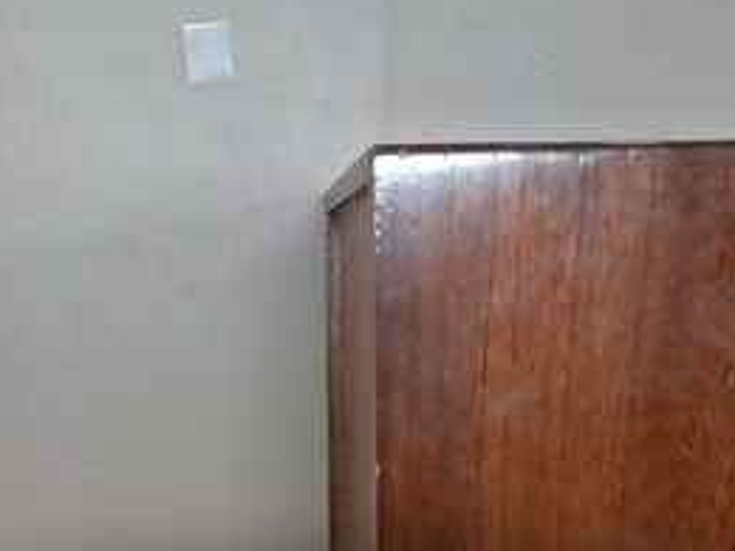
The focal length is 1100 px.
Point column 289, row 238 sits 58.9 centimetres from the camera.
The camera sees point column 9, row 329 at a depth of 56.8 centimetres.
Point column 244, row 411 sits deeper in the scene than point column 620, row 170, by 18.8 centimetres.
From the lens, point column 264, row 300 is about 58.6 centimetres away.
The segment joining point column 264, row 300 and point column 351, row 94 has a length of 11.7 centimetres.
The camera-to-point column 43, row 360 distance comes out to 57.0 centimetres.
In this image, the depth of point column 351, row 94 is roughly 59.4 centimetres.
